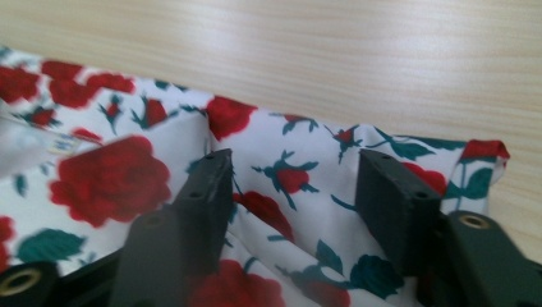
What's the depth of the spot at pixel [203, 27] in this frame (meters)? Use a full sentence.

The estimated depth of the spot at pixel [203, 27] from the camera is 0.198 m.

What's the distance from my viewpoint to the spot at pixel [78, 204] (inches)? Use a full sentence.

The z-distance from the camera to the spot at pixel [78, 204] is 3.8 in.

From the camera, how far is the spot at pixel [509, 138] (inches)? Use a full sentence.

The z-distance from the camera to the spot at pixel [509, 138] is 5.3 in.

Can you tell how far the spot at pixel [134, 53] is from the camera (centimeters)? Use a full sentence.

Along the camera's viewing axis, the spot at pixel [134, 53] is 19.0 cm out.

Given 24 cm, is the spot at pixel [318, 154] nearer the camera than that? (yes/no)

yes

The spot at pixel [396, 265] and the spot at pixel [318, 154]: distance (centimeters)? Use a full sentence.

The distance of the spot at pixel [396, 265] from the spot at pixel [318, 154] is about 4.7 cm.

